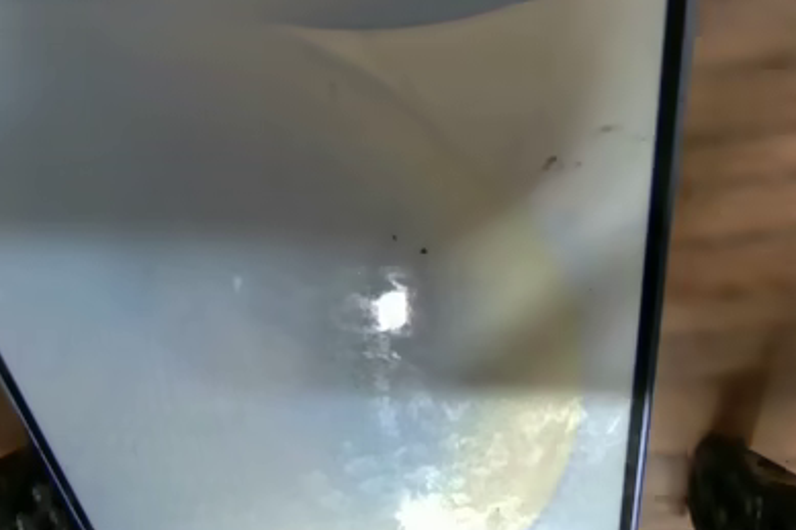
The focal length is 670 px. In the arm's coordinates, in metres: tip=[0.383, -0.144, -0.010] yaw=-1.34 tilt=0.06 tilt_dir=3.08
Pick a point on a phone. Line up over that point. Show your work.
Phone: at (267, 107)
Going straight down, the gripper lands at: (387, 478)
Offset right in the image ≈ -0.011 m
Offset up in the image ≈ 0.056 m
Image right, in the arm's axes = (cos(yaw), sin(yaw)) = (cos(-1.34), sin(-1.34)) = (0.229, -0.973)
Image up, in the arm's axes = (-sin(yaw), cos(yaw)) = (0.973, 0.229)
Move = offset right × image right + offset up × image up = -0.011 × (0.229, -0.973) + 0.056 × (0.973, 0.229) = (0.052, 0.024) m
Target = tip + move = (0.383, -0.144) + (0.052, 0.024) = (0.435, -0.120) m
Length of the move = √(0.052² + 0.024²) = 0.057 m
Lined up to begin with (within 0.02 m)? 0.057 ≥ 0.02, so no
